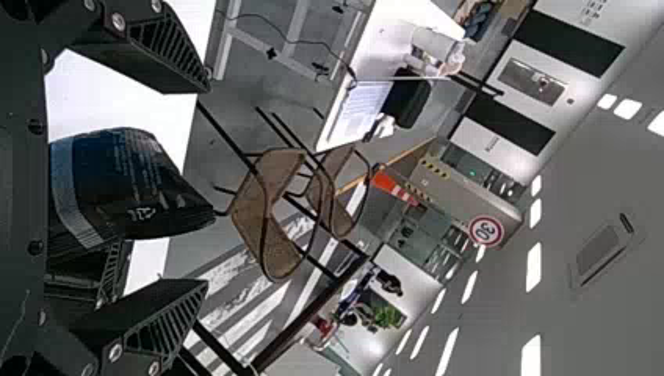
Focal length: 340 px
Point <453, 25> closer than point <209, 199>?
Yes.
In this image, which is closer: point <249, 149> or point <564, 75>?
Point <249, 149>.
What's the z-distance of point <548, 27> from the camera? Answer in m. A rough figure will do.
The depth is 8.0 m.
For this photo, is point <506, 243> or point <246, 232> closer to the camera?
It's point <246, 232>.
